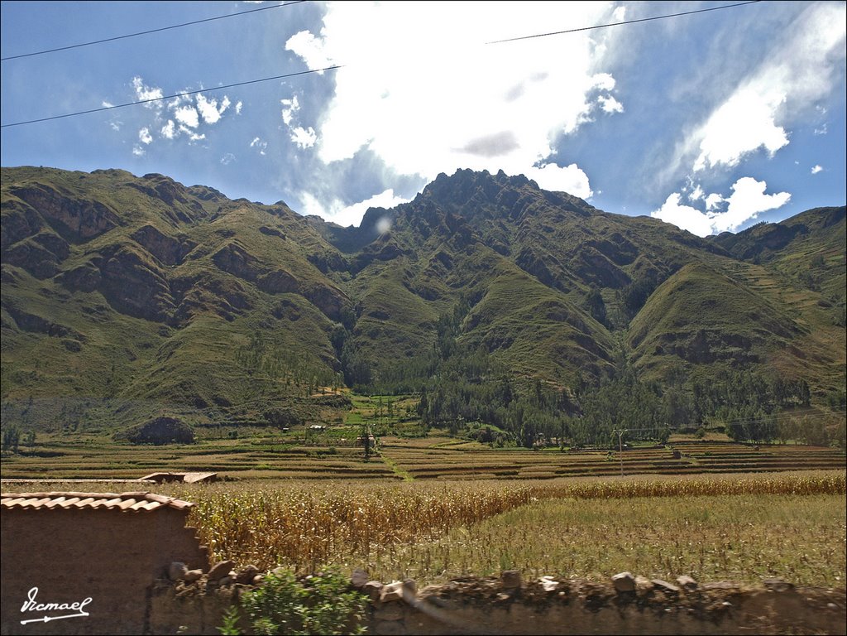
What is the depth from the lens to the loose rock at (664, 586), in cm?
735.5
